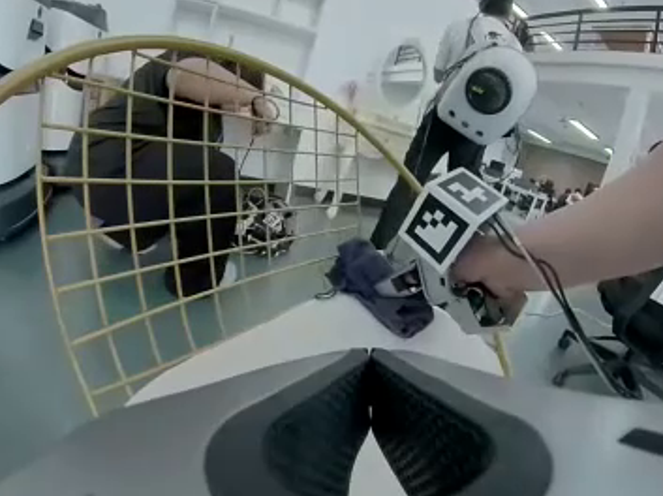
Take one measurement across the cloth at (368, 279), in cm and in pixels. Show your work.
Actual span: about 16.3 cm
Endpoints: (338, 253), (425, 328)
Span in pixels = sqrt((425 - 338)^2 + (328 - 253)^2) = 115 px
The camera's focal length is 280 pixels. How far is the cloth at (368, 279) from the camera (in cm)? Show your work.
Distance = focal length * actual span / span in pixels = 280 * 16.3 / 115 = 39.7 cm
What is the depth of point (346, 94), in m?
2.170
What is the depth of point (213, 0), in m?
1.445
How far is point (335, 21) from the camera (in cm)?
189.9
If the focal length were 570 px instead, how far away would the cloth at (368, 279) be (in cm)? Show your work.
Distance = focal length * actual span / span in pixels = 570 * 16.3 / 115 = 80.8 cm
